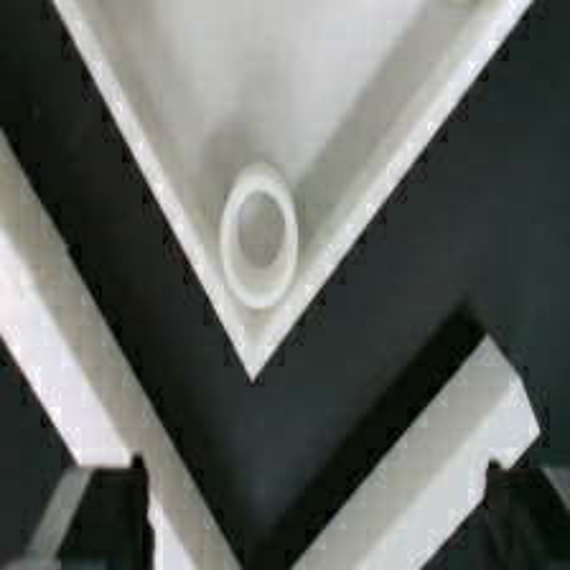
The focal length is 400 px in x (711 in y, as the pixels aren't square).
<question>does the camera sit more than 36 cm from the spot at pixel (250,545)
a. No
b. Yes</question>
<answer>a</answer>
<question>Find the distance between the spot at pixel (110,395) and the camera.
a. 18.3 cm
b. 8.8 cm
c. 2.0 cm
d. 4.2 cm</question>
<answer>a</answer>
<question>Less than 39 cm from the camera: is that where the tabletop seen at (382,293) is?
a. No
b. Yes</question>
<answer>b</answer>
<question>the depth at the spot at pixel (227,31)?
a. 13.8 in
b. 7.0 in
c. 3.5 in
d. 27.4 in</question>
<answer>b</answer>
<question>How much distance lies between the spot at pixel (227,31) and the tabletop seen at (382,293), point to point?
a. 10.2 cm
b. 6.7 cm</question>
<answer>a</answer>
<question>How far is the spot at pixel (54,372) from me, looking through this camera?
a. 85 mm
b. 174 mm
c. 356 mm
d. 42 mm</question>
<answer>b</answer>
